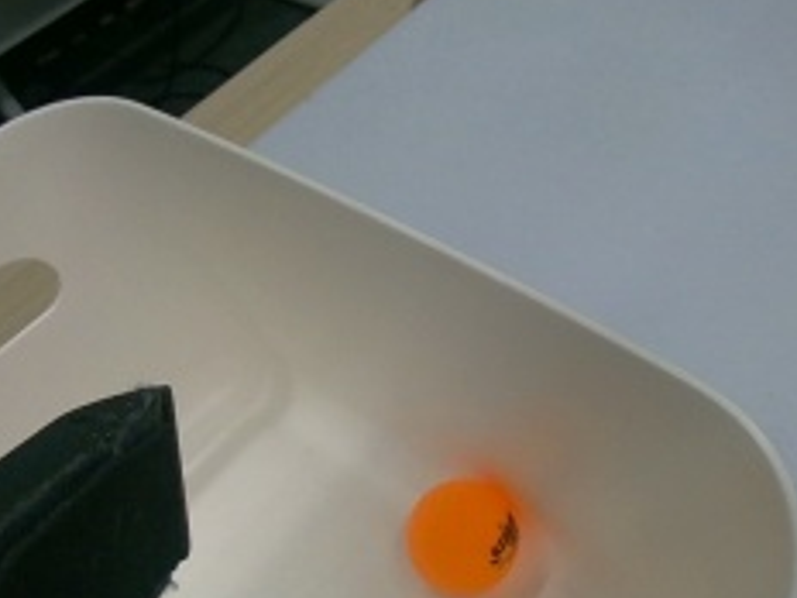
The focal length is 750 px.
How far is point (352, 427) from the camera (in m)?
0.324
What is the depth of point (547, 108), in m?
0.435
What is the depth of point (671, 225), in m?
0.370
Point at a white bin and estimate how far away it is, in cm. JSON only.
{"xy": [376, 372], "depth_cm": 27.1}
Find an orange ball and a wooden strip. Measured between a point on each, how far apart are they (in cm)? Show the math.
Orange ball: at (462, 534), depth: about 25.9 cm
Wooden strip: at (307, 60), depth: about 53.2 cm
Gap across the image: about 30.0 cm
Depth gap = 53.2 - 25.9 = 27.3 cm
Straight-line distance = sqrt(gap across the image^2 + depth gap^2) = sqrt(30.0^2 + 27.3^2) = 40.6 cm
